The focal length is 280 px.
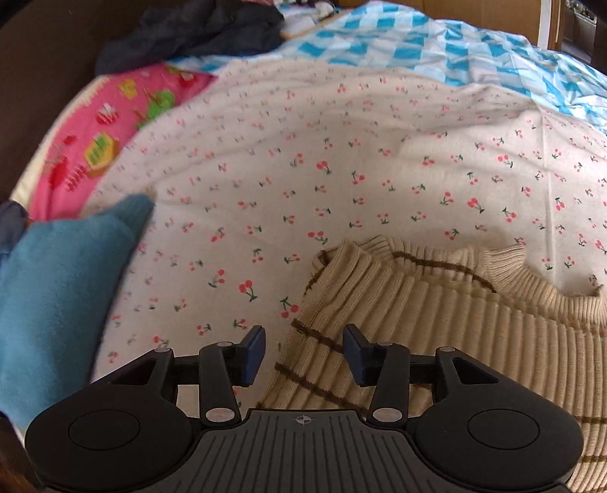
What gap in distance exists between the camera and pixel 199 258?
248mm

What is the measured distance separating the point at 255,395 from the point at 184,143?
0.350 metres

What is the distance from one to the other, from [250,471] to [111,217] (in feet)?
1.035

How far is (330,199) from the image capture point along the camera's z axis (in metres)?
0.268

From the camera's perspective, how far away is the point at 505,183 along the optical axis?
0.231m

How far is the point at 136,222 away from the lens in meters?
0.289

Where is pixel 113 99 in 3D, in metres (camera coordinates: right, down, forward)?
(-0.359, -0.286, 0.400)

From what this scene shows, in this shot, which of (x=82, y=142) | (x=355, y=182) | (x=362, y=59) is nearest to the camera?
(x=355, y=182)

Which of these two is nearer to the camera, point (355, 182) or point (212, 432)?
point (212, 432)

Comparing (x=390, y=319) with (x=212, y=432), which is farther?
(x=390, y=319)

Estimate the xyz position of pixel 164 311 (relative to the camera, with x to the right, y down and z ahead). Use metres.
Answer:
(-0.123, 0.055, 0.226)

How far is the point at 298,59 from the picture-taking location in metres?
0.469

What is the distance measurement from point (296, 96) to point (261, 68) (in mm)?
171

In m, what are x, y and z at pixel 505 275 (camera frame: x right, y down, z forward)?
(0.150, 0.019, 0.173)

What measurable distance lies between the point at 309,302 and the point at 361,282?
3.8cm

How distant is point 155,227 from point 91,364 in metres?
0.170

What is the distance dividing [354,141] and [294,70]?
0.268 metres

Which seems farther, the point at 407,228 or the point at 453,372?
the point at 407,228

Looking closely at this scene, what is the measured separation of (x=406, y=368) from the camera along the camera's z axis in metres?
0.076

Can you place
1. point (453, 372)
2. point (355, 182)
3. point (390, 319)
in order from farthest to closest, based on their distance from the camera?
point (355, 182) > point (390, 319) > point (453, 372)

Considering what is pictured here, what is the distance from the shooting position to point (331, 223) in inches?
9.89

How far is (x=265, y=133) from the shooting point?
1.131 feet

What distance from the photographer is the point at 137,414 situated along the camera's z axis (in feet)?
0.158
